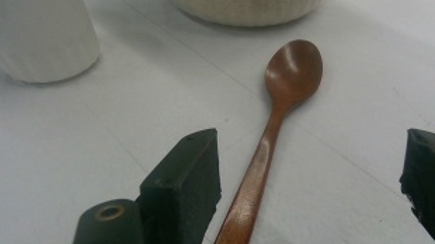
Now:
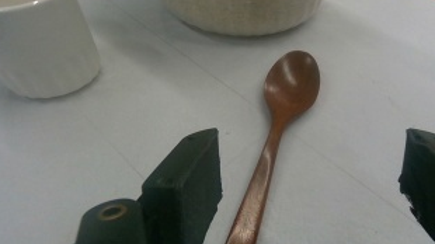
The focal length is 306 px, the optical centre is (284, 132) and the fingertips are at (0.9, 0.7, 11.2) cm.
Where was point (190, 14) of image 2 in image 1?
[191, 3]
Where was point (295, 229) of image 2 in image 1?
[294, 216]
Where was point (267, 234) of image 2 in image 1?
[265, 221]
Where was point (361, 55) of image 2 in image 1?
[365, 46]
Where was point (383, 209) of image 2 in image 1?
[388, 198]
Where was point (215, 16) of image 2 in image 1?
[216, 4]
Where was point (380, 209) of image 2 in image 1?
[385, 198]
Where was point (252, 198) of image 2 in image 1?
[250, 183]
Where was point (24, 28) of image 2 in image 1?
[20, 7]
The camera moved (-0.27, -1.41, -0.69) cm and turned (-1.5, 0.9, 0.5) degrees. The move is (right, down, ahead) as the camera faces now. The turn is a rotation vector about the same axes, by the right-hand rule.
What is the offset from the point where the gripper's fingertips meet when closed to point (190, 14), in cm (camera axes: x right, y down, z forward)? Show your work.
Same point in image 1: (191, 3)
Lens distortion: small
Corrected for the turn = (191, 3) rotated by (1.5, -0.9, -0.5) degrees = (183, -6)
Disparity in y = -6 − 14 = -20 px
Pixels from centre = -6 − 132 = -138 px
Depth = (focal length × move down − pixels from centre × move ahead) / disparity = (306 × (-1.41) − (-138) × (-0.69)) / (-20) = (-431.46 − 95.22) / (-20) = -526.68 / (-20) = 26.3 cm
Right of the camera = (x − centre x) × depth / focal length = (190 − 284) × 26.3 / 306 = -8.1 cm
Down from the camera = (y − centre y) × depth / focal length = (14 − 132) × 26.3 / 306 = -10.1 cm
Offset = (right, down, depth) − fingertips = (-8.1, -10.1, 26.3) − (0.9, 0.7, 11.2) = (-9.0, -10.8, 15.1) cm
Between the fingers? no
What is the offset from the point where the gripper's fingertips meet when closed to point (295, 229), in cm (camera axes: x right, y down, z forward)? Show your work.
Same point in image 1: (294, 216)
Lens distortion: small
Corrected for the turn = (294, 216) rotated by (1.5, -0.9, -0.5) degrees = (290, 207)
Disparity in y = 207 − 229 = -22 px
Pixels from centre = 207 − 132 = 75 px
Depth = (focal length × move down − pixels from centre × move ahead) / disparity = (306 × (-1.41) − 75 × (-0.69)) / (-22) = (-431.46 − (-51.75)) / (-22) = -379.71 / (-22) = 17.3 cm
Right of the camera = (x − centre x) × depth / focal length = (295 − 284) × 17.3 / 306 = 0.6 cm
Down from the camera = (y − centre y) × depth / focal length = (229 − 132) × 17.3 / 306 = 5.5 cm
Offset = (right, down, depth) − fingertips = (0.6, 5.5, 17.3) − (0.9, 0.7, 11.2) = (-0.3, 4.8, 6.1) cm
Between the fingers? no
